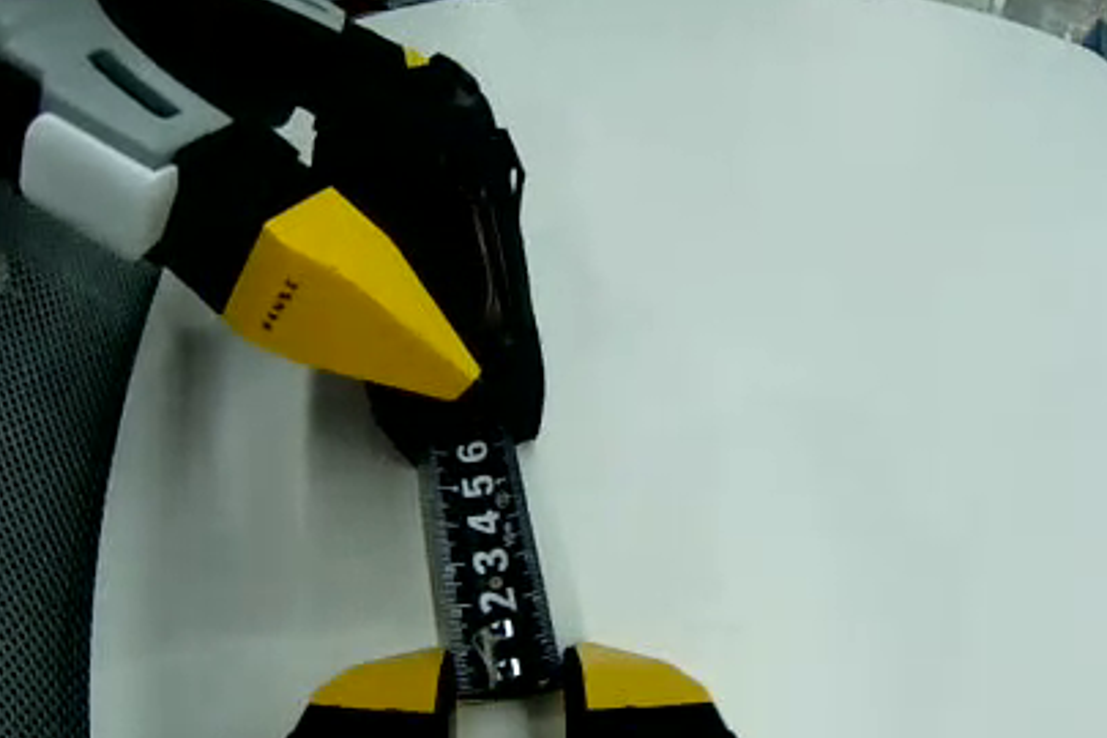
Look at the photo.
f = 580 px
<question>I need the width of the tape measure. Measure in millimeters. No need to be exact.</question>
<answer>around 23 mm</answer>
